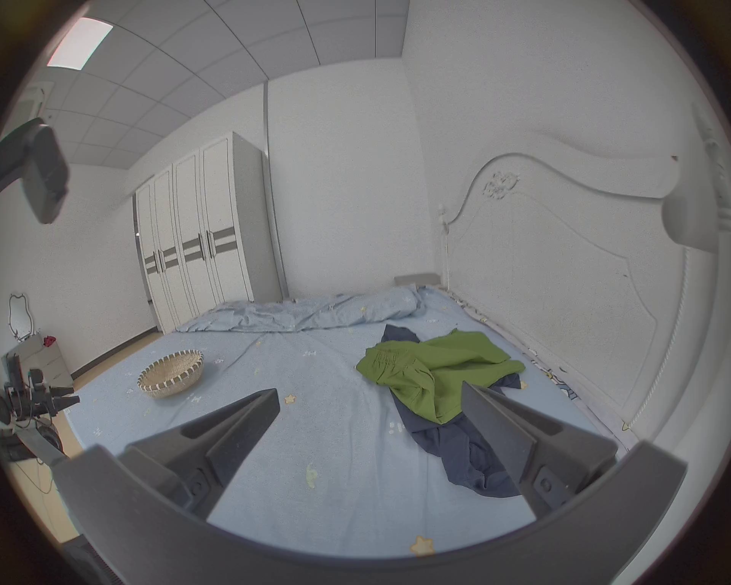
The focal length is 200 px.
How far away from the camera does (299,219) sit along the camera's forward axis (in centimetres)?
183.8

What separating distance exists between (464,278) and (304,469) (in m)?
1.071

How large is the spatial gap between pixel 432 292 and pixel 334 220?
1173 mm

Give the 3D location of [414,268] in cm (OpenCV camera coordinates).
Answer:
(49.1, -23.9, 190.4)

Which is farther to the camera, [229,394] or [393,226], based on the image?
[393,226]

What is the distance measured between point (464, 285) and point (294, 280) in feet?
5.308

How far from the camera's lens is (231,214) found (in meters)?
1.347

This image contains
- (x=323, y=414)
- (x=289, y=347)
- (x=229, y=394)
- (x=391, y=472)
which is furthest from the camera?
(x=289, y=347)

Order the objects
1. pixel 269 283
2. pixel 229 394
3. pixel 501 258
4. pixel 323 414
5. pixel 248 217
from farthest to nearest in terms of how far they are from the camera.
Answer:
pixel 269 283, pixel 248 217, pixel 501 258, pixel 229 394, pixel 323 414

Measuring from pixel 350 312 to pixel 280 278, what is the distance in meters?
1.318

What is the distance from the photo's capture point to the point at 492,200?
635 mm

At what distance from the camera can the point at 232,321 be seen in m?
1.021

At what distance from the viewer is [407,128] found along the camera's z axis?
5.073ft

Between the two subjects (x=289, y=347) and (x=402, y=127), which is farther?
(x=402, y=127)

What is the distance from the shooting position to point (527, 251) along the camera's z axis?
499mm

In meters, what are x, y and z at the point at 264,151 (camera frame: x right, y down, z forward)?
(-1.033, -1.460, 1.632)

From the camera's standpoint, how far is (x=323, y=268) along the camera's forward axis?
195.2 centimetres

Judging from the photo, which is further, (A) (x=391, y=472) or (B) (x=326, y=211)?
(B) (x=326, y=211)

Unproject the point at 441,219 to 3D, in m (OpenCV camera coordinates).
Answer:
(0.528, -0.511, 1.269)

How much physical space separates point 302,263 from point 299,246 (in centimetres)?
17.3

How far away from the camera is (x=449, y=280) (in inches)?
50.15

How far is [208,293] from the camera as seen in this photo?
60.27 inches

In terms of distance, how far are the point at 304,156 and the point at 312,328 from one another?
172.8cm
